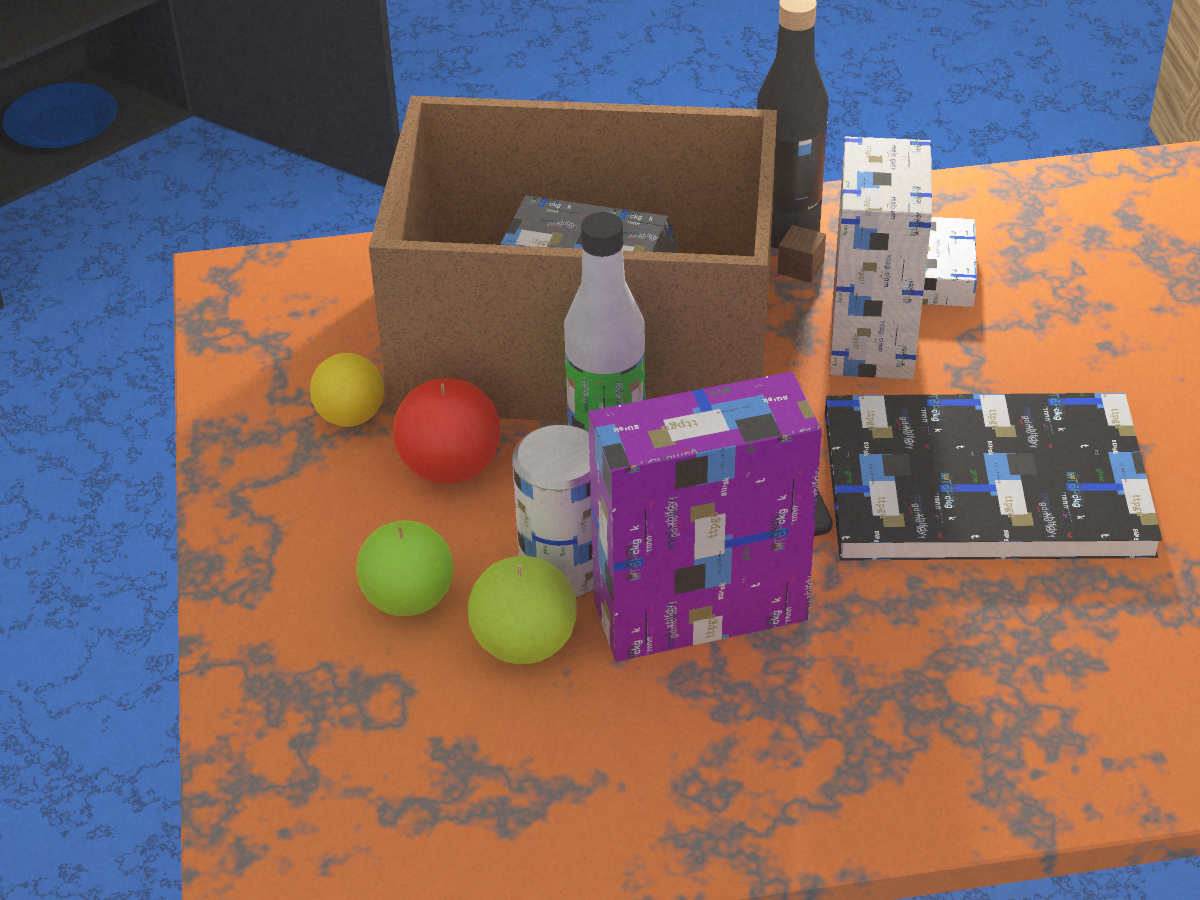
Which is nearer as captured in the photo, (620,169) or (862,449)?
(862,449)

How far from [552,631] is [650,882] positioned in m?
0.195

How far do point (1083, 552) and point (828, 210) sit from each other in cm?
45.5

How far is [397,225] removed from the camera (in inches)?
64.97

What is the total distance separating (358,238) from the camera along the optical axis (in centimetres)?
187.4

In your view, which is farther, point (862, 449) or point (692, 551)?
point (862, 449)

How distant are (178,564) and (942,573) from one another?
0.573 metres

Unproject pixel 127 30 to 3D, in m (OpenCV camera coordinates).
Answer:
(-0.697, -0.618, 3.113)

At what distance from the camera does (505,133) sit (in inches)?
68.49

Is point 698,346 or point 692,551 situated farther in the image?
point 698,346

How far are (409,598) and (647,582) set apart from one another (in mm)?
177

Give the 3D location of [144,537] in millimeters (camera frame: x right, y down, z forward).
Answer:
(-535, 103, 2480)

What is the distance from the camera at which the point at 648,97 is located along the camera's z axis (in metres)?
3.107

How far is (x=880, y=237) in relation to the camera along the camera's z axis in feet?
5.339

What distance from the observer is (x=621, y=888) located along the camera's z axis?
4.516ft

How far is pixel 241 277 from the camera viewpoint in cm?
183.8

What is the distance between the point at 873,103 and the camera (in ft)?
10.123

